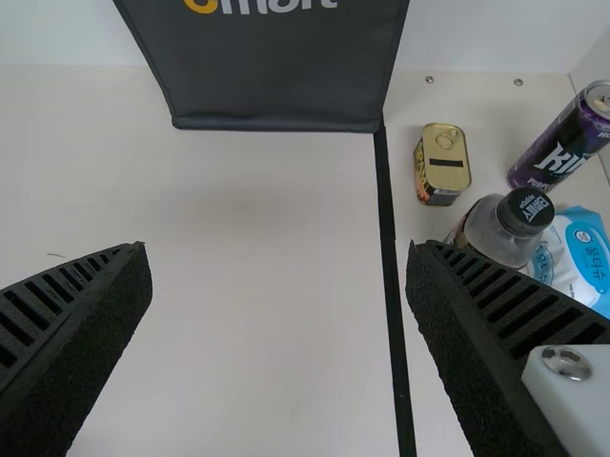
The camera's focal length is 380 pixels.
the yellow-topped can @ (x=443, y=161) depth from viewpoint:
47 cm
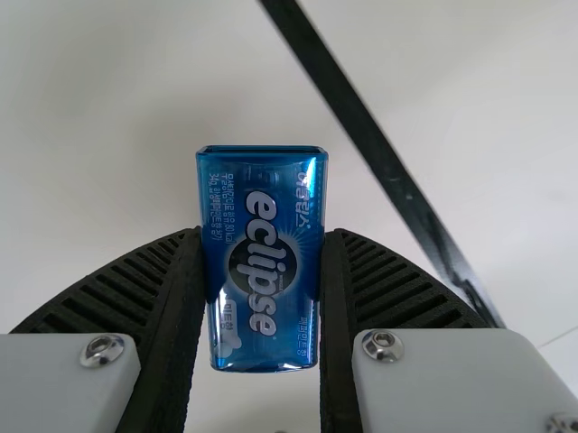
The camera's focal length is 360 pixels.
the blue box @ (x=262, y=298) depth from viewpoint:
11 cm
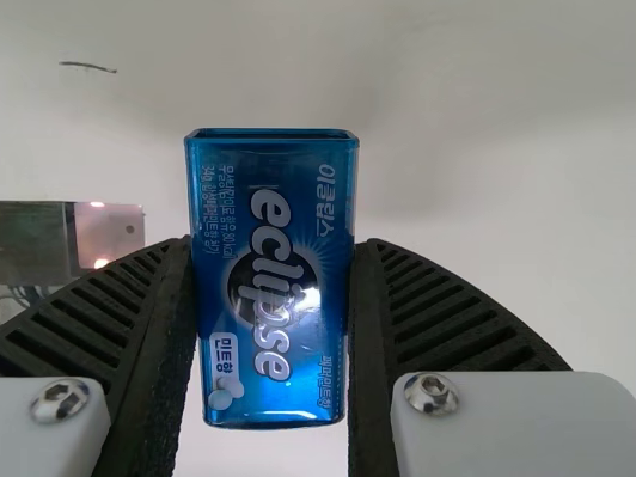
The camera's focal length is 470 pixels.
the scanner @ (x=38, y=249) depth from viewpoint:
20 cm
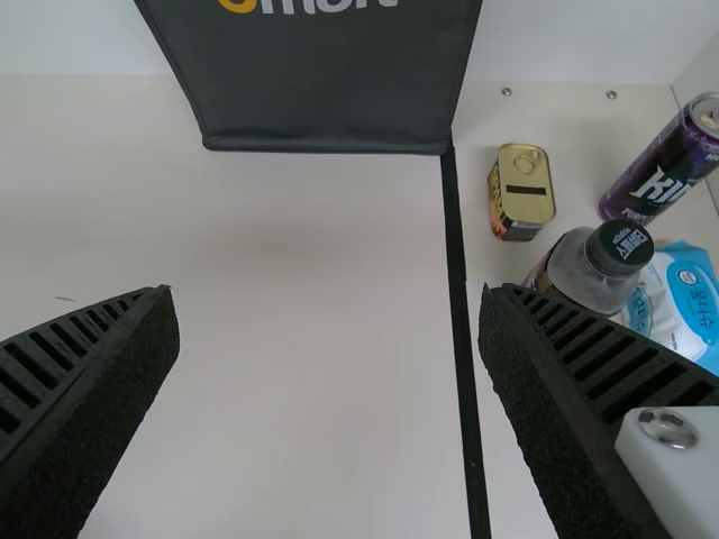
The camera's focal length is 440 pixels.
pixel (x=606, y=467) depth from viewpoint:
6 cm
